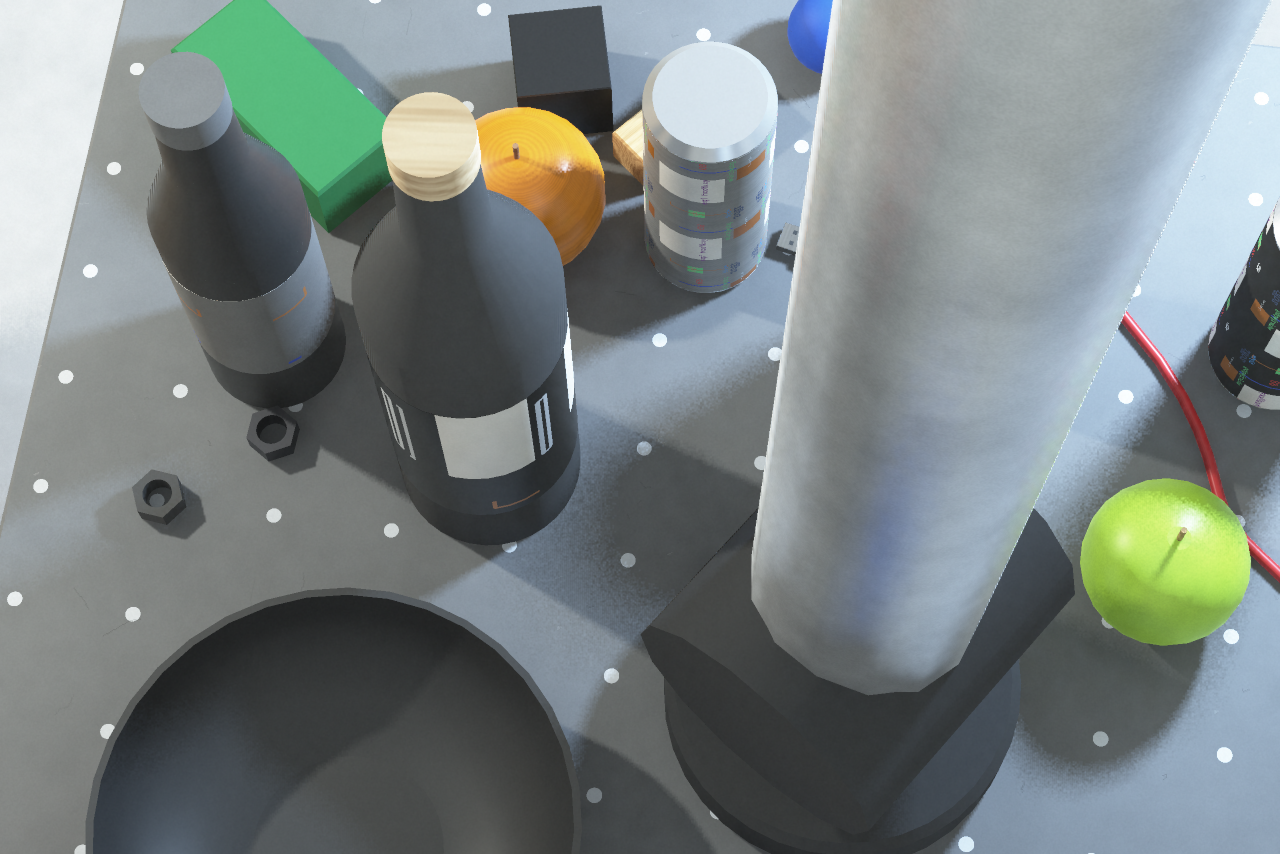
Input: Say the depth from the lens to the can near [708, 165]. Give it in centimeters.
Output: Roughly 99.1 cm
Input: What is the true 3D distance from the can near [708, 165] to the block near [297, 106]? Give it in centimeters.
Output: Roughly 20.9 cm
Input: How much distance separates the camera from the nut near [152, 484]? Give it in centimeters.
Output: Roughly 107.6 cm
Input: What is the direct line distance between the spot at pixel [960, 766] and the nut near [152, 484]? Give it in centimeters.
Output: Roughly 35.6 cm
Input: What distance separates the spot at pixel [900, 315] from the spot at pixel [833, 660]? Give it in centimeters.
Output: Roughly 29.2 cm
